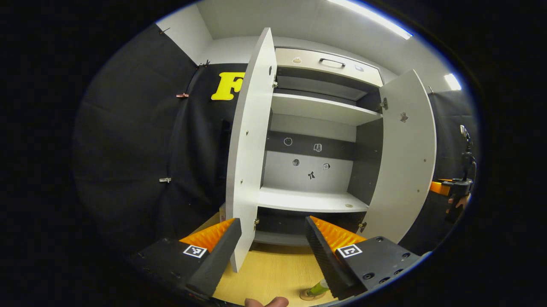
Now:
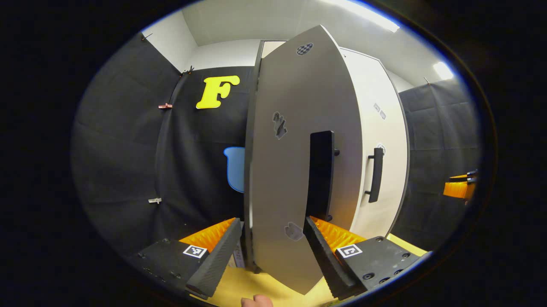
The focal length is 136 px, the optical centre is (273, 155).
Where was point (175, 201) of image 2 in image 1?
[184, 181]
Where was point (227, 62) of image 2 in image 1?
[241, 58]
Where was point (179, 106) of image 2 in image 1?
[195, 96]
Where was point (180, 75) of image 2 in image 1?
[197, 67]
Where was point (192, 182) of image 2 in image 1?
[202, 166]
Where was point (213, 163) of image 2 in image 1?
[223, 150]
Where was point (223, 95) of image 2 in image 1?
[236, 89]
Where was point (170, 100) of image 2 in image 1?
[187, 90]
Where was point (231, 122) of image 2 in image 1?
hidden
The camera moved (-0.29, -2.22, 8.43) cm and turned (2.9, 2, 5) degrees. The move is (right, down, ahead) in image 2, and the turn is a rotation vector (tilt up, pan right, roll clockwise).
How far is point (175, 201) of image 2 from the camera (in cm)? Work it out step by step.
Same point in image 1: (184, 181)
Lens distortion: too large to triangulate
Depth by eye ≈ 62.3 cm
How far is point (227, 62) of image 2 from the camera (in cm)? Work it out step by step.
Same point in image 1: (241, 58)
Lens distortion: too large to triangulate
Depth by eye ≈ 82.4 cm
